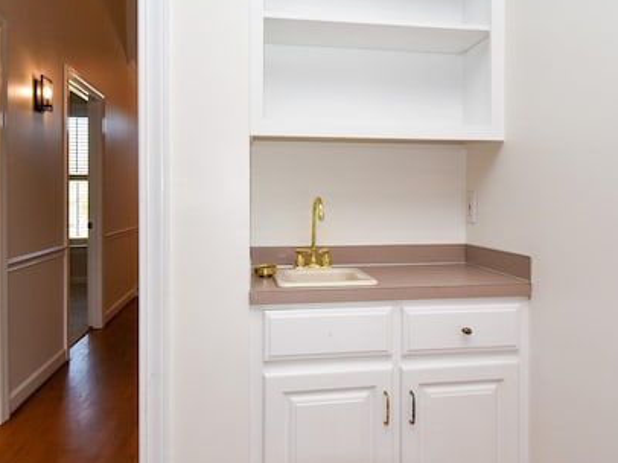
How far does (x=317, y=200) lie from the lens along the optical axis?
6.75 feet

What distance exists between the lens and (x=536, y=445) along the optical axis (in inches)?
66.1

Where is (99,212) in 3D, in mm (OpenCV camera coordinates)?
(-1860, -181, 5046)

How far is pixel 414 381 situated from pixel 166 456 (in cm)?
74

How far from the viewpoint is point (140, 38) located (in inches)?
60.7

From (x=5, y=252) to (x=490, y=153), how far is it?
8.25 ft

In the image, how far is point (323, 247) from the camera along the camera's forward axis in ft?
7.04

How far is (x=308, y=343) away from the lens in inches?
63.5

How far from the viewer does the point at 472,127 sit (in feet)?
5.99

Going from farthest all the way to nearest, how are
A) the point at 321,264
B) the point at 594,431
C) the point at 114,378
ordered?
the point at 114,378
the point at 321,264
the point at 594,431

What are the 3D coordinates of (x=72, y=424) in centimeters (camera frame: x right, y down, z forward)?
(-120, 98, 296)

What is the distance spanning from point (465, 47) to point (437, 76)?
16cm

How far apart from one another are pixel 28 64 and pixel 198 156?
7.75 feet

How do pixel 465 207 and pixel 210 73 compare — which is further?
pixel 465 207

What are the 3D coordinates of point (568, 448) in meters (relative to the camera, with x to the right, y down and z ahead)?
(0.74, 0.62, 1.52)

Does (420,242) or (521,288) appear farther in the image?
(420,242)

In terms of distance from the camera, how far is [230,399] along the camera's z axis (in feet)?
5.32

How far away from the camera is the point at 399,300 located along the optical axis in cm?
164

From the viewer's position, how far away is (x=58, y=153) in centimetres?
394

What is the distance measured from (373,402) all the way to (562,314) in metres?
0.62

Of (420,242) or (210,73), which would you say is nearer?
(210,73)

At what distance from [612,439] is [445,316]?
1.77 ft

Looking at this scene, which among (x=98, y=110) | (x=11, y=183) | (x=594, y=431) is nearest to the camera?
(x=594, y=431)
